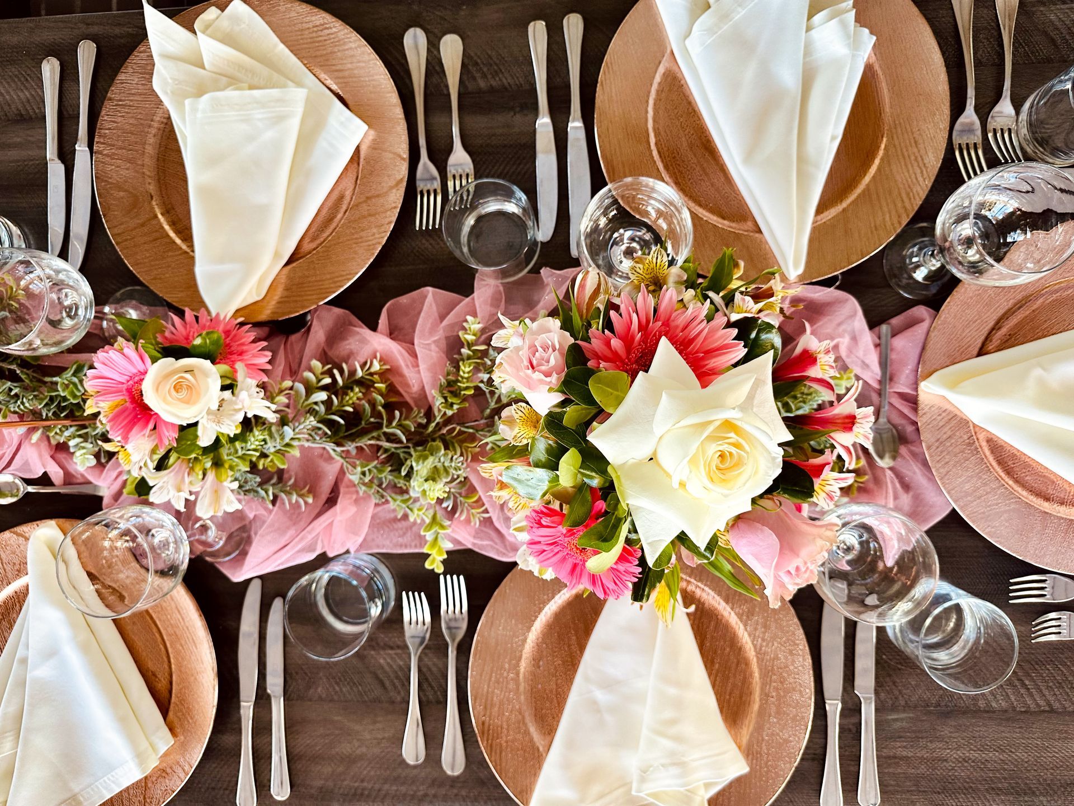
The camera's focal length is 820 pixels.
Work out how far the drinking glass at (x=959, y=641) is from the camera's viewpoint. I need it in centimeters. Depth: 74.5 cm.
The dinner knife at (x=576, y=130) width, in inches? About 0.6 in.
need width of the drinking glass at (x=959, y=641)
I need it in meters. That'd be about 0.084 m.
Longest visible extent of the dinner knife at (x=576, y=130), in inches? 8.8 in, roughly.
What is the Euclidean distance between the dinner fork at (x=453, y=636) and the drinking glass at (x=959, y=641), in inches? Around 18.2 in, point to point.
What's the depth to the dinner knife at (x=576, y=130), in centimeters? I'd estimate 76.4 cm.
